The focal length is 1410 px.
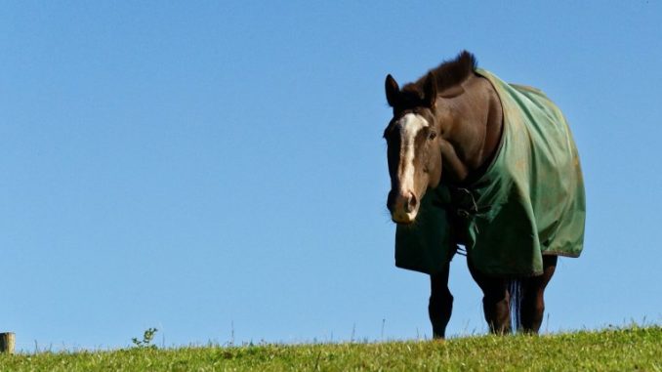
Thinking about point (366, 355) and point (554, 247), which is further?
point (554, 247)

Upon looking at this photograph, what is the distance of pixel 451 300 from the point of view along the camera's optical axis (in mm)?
15719

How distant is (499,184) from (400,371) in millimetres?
3150

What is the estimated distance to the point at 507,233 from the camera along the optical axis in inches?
601

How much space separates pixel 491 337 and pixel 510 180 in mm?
1764

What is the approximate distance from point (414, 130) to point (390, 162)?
0.41 metres

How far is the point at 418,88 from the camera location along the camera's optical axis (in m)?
14.4

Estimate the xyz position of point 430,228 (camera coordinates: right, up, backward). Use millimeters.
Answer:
(1081, -469, -15406)

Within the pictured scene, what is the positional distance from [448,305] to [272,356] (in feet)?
8.28

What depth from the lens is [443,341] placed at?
1440 cm

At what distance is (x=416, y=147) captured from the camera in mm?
13938

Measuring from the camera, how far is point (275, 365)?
44.2ft

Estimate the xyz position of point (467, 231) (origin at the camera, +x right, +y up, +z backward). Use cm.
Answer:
(147, -49, -1521)

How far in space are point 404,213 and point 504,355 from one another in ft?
5.40

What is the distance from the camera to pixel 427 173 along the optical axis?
1414 cm

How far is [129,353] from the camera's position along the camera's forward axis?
594 inches

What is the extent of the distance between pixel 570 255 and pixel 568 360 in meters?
3.86

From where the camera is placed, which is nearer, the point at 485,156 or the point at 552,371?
the point at 552,371

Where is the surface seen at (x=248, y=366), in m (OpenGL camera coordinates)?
(-0.79, -1.74, -13.60)

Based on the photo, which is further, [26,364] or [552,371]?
[26,364]

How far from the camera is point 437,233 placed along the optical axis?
15.3 meters
